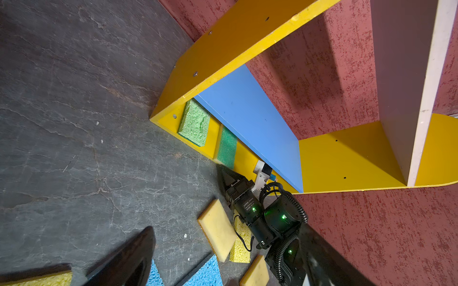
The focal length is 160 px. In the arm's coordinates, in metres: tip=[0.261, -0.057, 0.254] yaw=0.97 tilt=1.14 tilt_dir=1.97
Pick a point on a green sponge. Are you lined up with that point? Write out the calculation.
Green sponge: at (193, 129)
Spot straight below the gripper: (99, 224)
Gap right in the image ~ 0.130 m
Gap up in the image ~ 0.187 m
Image right, in the arm's axes = (cos(yaw), sin(yaw)) = (cos(0.97), sin(0.97)) = (0.565, 0.825)
Image up, in the arm's axes = (-sin(yaw), cos(yaw)) = (-0.825, 0.565)
Move = gap right * image right + gap up * image up = 0.130 * (0.565, 0.825) + 0.187 * (-0.825, 0.565) = (-0.081, 0.213) m
Target = tip + move = (0.261, -0.057) + (-0.081, 0.213) = (0.180, 0.156) m
Length of the move = sqrt((-0.081)**2 + 0.213**2) = 0.228 m
Lined up (within 0.02 m)? 0.228 >= 0.02, so no
